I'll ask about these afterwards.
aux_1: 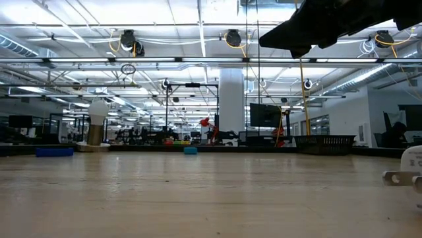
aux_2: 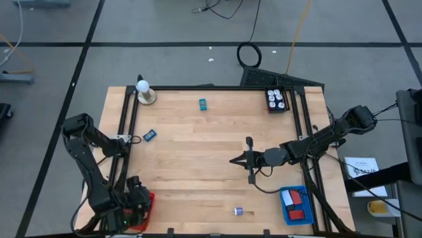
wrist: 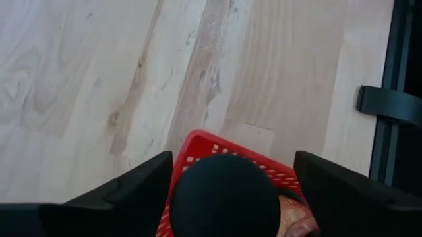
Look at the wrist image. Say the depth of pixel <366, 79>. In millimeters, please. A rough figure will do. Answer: 199 millimeters
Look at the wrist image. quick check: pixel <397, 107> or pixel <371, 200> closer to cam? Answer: pixel <371, 200>
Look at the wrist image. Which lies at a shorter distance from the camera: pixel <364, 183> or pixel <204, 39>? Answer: pixel <364, 183>
